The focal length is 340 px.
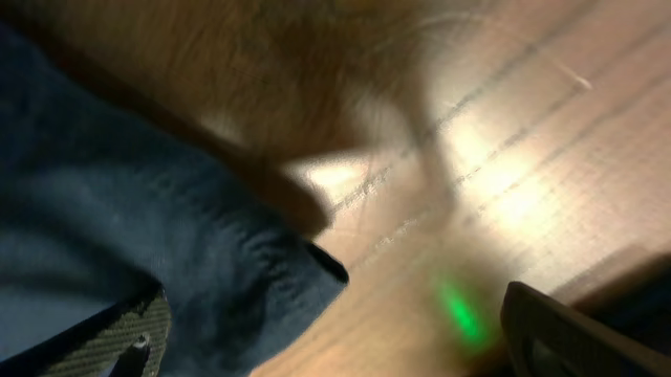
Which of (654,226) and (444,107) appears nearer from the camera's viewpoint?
(444,107)

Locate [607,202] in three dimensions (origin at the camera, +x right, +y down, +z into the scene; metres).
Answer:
(0.094, 0.005, 0.115)

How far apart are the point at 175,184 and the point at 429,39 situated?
6.3 cm

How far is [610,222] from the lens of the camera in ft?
0.40

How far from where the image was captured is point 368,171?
0.287 feet

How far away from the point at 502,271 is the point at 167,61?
128mm

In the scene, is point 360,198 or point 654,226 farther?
point 654,226

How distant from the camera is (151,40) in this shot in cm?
6.1

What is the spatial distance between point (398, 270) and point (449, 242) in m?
0.02

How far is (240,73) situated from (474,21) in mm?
49

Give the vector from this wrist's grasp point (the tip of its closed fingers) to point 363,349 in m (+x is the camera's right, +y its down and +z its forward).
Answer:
(0.013, 0.033, 0.047)

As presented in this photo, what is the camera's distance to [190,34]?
0.06 meters

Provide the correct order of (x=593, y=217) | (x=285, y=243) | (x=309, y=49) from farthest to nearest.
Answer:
(x=593, y=217) → (x=285, y=243) → (x=309, y=49)

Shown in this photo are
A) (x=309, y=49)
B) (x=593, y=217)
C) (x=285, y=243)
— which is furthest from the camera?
(x=593, y=217)

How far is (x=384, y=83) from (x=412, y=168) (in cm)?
2.6

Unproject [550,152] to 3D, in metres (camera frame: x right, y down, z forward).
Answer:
(0.062, -0.010, 0.096)

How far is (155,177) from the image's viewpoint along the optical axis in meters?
0.07

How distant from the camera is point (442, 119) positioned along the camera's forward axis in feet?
0.27

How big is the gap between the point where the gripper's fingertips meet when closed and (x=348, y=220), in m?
0.03

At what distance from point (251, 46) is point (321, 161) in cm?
3.1

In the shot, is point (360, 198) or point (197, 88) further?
point (360, 198)

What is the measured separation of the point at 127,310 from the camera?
0.252 feet

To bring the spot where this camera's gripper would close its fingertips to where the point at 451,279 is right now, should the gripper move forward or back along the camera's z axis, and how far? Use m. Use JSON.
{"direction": "forward", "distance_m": 0.029}

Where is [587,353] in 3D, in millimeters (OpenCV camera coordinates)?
(49, 32, 65)

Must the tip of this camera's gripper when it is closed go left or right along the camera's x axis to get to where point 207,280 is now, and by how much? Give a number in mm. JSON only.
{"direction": "left", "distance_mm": 34}

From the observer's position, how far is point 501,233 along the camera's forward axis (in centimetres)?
11.4

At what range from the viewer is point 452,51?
0.239ft
